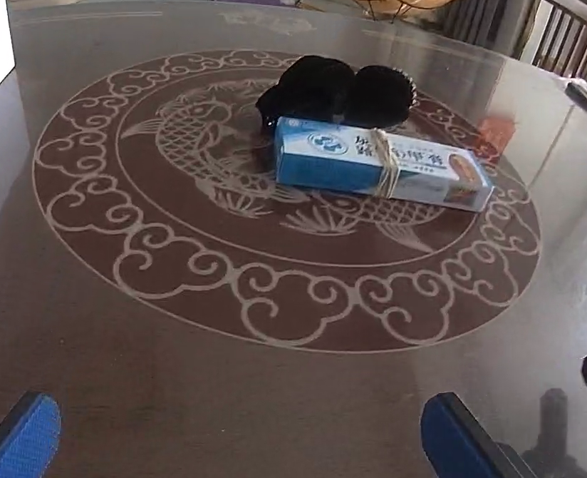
The point at 315,220 has a depth from the camera of 9 inches.
Between the point at 186,391 and the point at 55,160, the more distant from the lens is the point at 55,160.
The distance from the camera to the point at 38,302 comes out to 7 inches.
The point at 196,429 appears at a camera distance of 6 inches.
The range from the camera to the point at 573,299 is 9 inches.
The point at 537,150 is at a depth of 15 inches.
